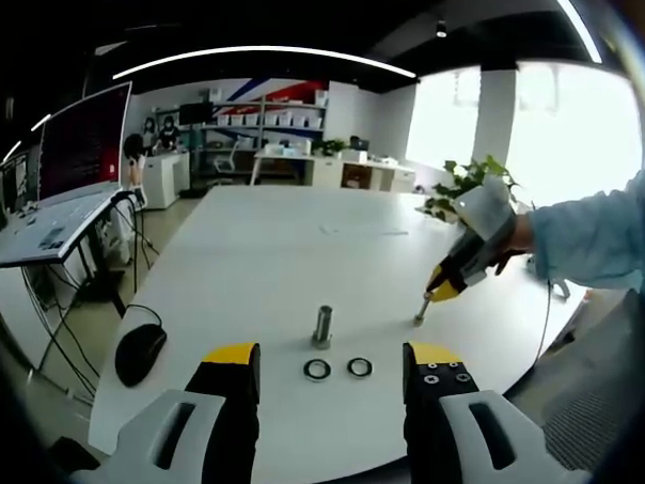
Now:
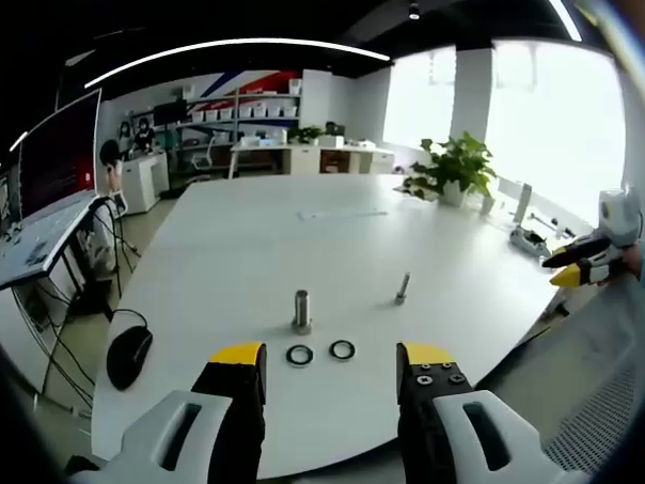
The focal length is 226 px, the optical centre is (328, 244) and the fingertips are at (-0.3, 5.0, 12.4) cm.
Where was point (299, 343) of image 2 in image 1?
[318, 357]
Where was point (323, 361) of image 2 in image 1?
[340, 377]
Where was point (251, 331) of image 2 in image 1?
[269, 341]
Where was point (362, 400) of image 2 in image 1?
[375, 417]
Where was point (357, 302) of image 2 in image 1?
[376, 321]
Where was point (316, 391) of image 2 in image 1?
[331, 406]
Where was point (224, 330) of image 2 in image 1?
[241, 337]
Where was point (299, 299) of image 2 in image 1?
[323, 315]
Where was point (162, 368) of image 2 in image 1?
[174, 368]
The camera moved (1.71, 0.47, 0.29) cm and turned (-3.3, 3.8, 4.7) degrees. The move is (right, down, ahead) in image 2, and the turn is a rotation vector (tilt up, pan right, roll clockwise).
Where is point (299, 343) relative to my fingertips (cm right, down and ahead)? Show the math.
Match in image 1: (318, 357)
Lens distortion: too large to triangulate
Depth by eye ≈ 29.0 cm
Right of the camera ≈ -3.9 cm
Down from the camera ≈ 13.7 cm
Offset = (right, down, depth) − fingertips = (-3.9, 13.7, 29.0) − (-0.3, 5.0, 12.4) = (-3.6, 8.7, 16.6) cm
Would closing now pinch that exact spot? no
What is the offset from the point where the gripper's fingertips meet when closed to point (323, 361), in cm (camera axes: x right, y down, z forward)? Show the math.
Match in image 1: (340, 377)
Lens distortion: too large to triangulate
Depth by eye ≈ 26.6 cm
Right of the camera ≈ -0.7 cm
Down from the camera ≈ 15.3 cm
Offset = (right, down, depth) − fingertips = (-0.7, 15.3, 26.6) − (-0.3, 5.0, 12.4) = (-0.4, 10.3, 14.2) cm
Would closing now pinch that exact spot? no
